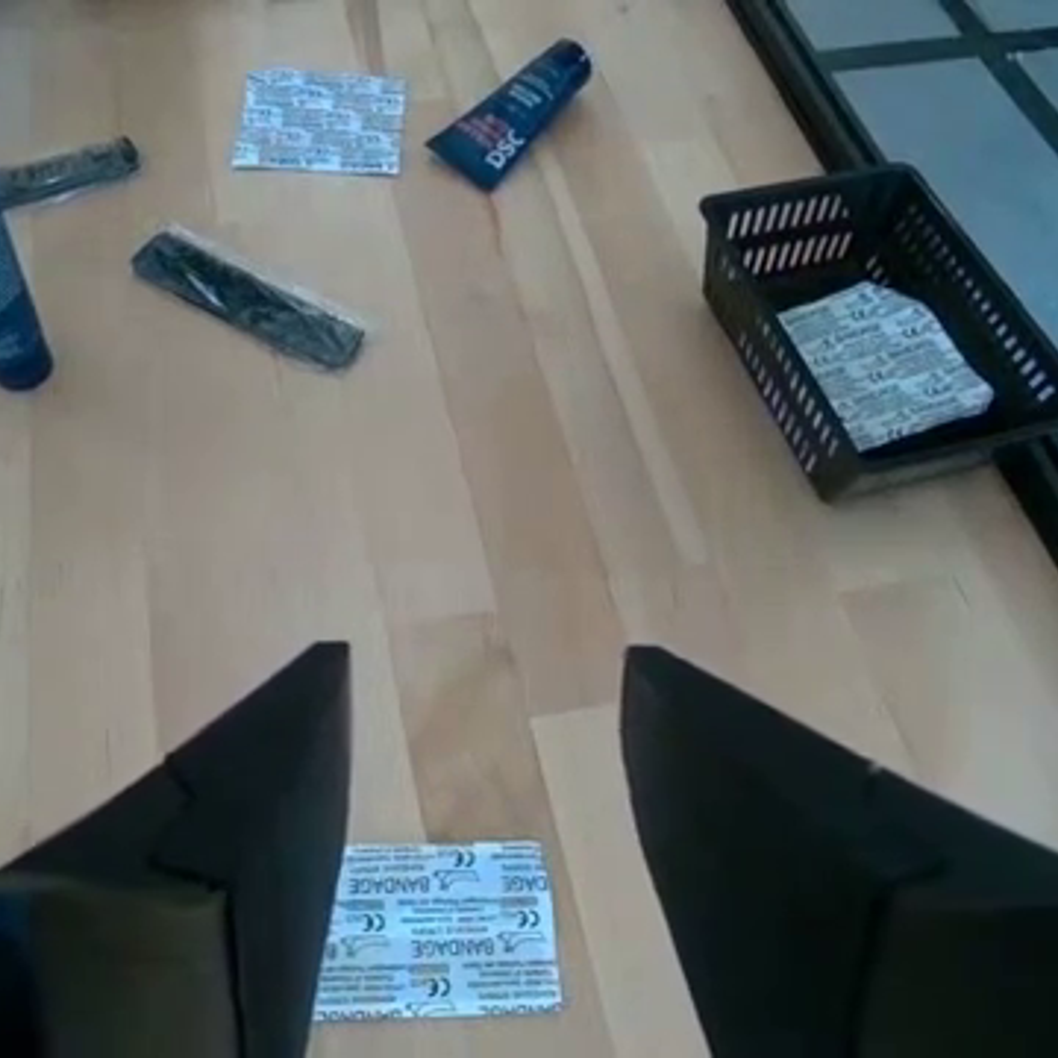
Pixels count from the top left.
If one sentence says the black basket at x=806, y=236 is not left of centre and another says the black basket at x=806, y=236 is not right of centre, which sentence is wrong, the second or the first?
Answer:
The second.
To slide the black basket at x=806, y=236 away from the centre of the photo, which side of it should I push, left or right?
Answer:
Left.
